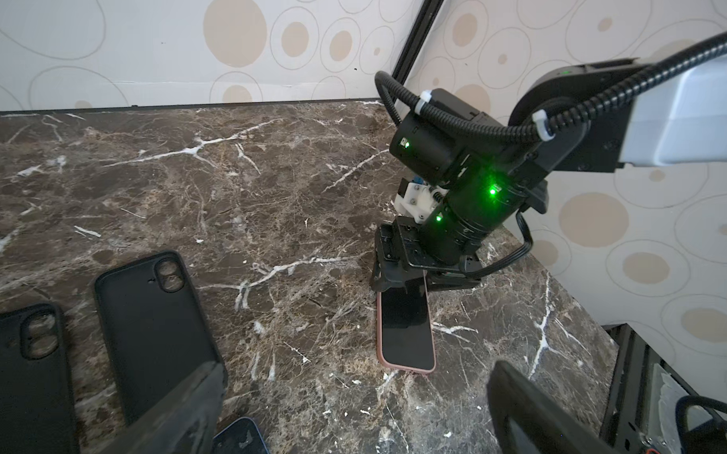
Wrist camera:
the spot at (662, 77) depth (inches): 5.9
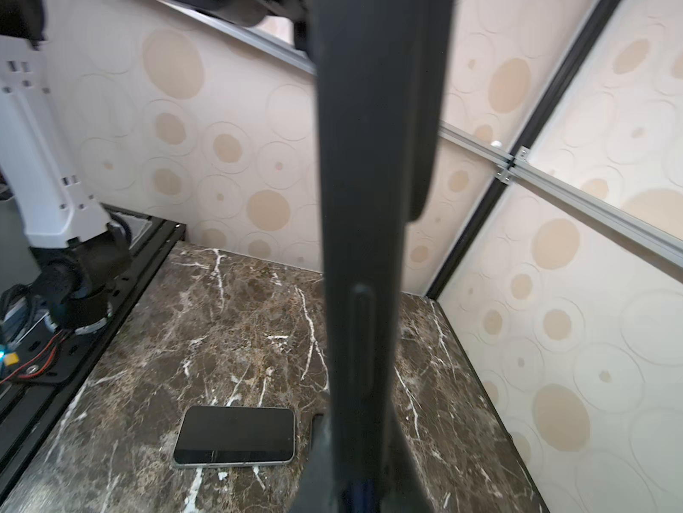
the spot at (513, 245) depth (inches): 27.0
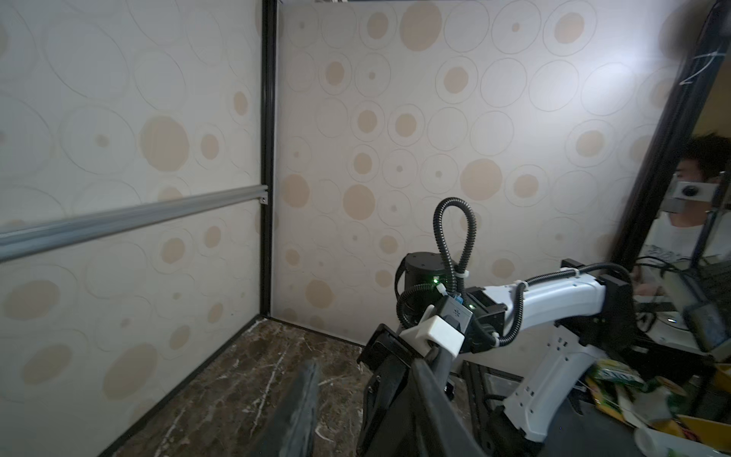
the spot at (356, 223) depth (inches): 32.4
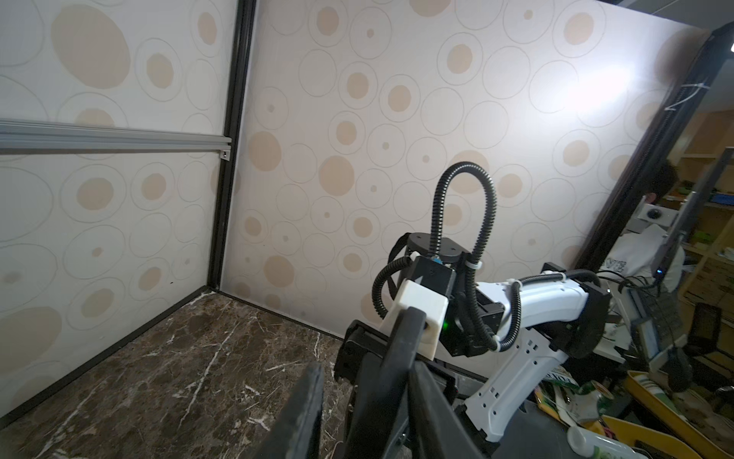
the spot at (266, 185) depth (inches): 30.3
